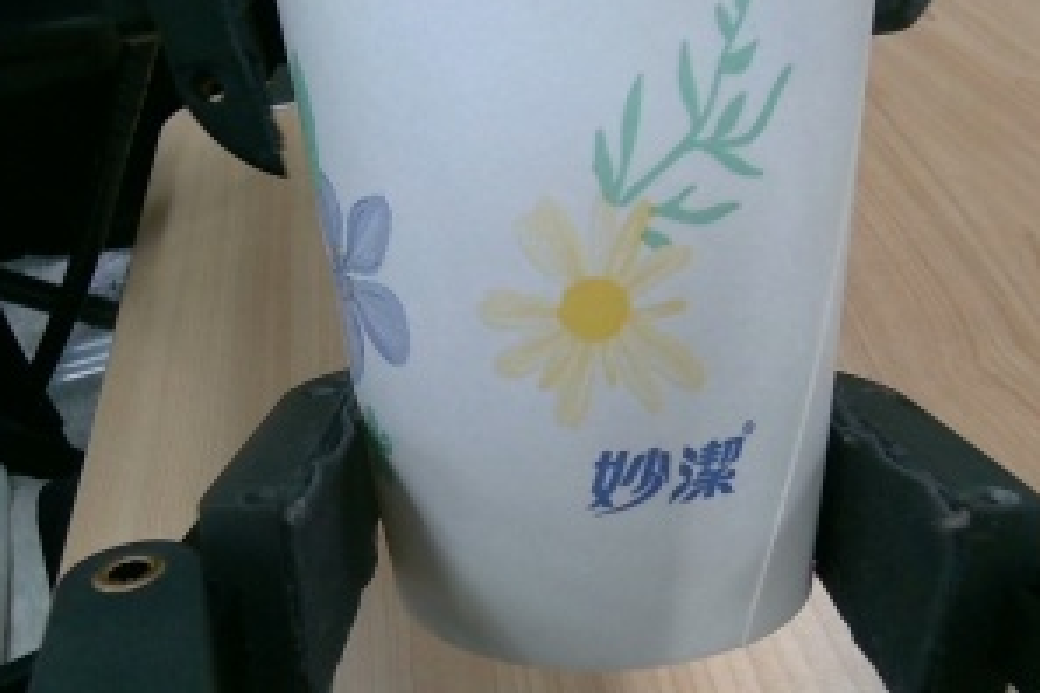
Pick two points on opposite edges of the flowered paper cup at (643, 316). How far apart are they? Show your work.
Real span: about 4.9 cm
Edge pixels: (344, 316), (835, 316)
Span in the image = 835 - 344 = 491 px
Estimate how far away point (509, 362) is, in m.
0.071
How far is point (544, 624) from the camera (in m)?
0.082
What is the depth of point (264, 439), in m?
0.081
